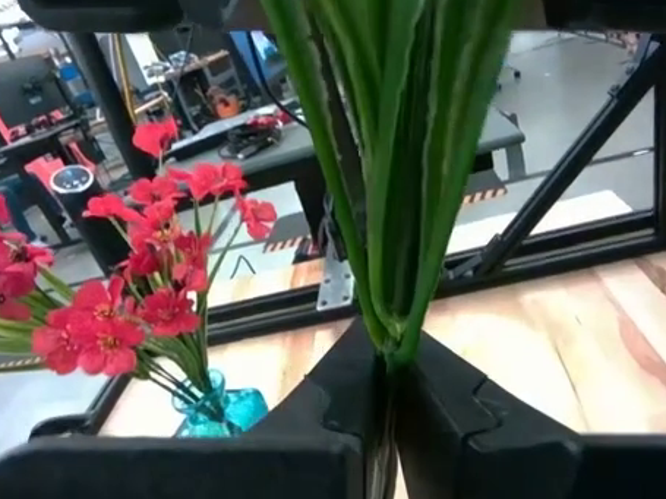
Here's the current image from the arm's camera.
depth at the surface at <625, 117>:
48.3 centimetres.
the surface at <469, 63>/the surface at <492, 306> closer to camera:
The surface at <469, 63>.
range to the surface at <473, 110>:
6.9 centimetres.
depth reading for the surface at <79, 141>:
390.2 centimetres.
